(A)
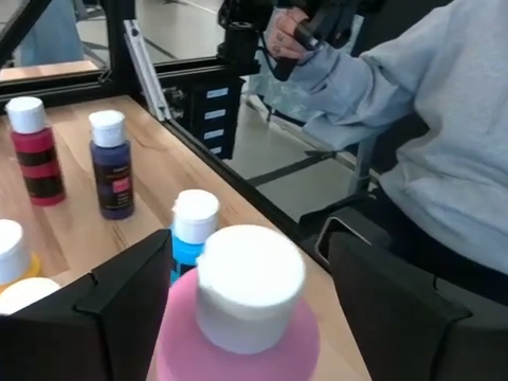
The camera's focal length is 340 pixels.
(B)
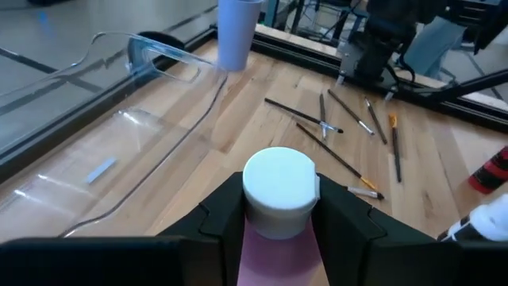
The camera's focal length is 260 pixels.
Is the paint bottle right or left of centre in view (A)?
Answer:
left
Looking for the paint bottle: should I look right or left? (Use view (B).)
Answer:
right
